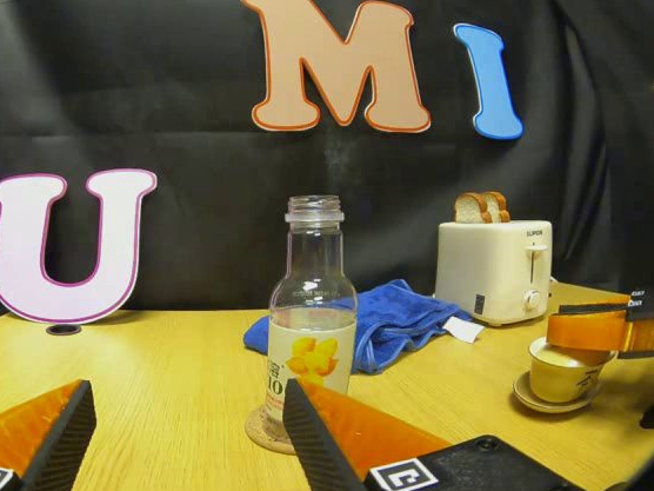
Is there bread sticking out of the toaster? Yes, there is.
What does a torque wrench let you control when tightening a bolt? How much turning force is applied
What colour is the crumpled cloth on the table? Blue
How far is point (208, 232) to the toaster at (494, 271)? about 0.540 metres
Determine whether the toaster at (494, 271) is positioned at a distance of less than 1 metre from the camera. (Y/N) Y
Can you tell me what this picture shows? A wooden table holds a clear bottle with a fruit label, a cloth, a toaster and a small cup on a saucer, with robot grippers in view and large letters against a dark backdrop.
